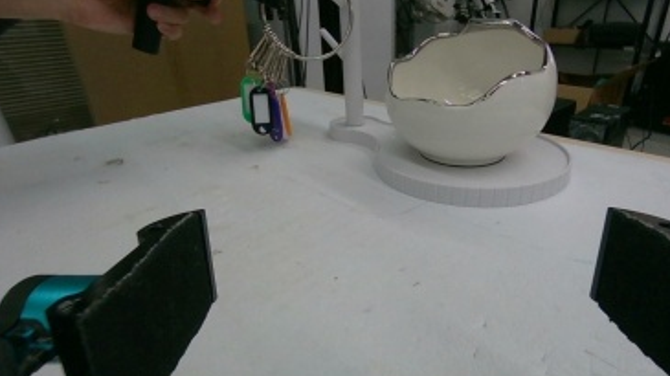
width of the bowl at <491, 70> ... 0.122 m
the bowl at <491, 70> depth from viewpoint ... 0.350 m
